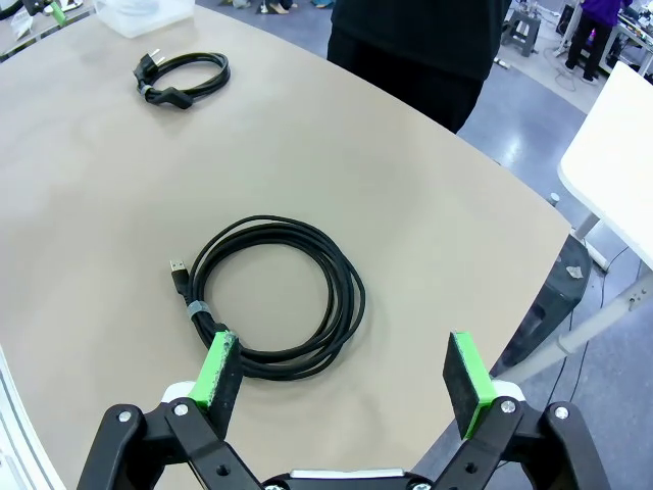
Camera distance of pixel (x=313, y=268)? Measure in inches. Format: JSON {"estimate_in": 13.5}
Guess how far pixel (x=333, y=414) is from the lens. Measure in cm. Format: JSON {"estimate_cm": 27.1}
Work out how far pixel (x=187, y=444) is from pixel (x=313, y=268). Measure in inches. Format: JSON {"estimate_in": 10.6}
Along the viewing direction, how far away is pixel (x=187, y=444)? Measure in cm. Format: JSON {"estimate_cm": 7.7}
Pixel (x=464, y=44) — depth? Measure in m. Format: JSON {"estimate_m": 0.591}
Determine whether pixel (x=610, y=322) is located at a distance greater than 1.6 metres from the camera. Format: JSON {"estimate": false}
